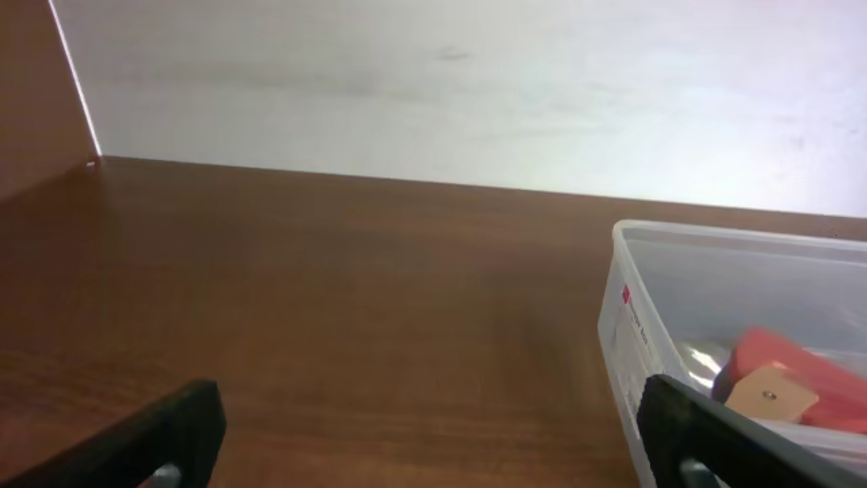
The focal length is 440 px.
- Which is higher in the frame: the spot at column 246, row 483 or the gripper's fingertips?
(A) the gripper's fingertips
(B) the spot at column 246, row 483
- A
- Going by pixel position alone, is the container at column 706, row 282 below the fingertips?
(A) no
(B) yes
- A
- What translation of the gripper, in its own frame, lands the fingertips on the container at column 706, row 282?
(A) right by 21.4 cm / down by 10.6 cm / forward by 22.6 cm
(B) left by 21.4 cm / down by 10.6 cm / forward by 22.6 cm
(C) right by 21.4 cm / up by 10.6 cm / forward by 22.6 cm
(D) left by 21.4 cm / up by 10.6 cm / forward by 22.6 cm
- A
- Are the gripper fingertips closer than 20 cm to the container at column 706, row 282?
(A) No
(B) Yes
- A
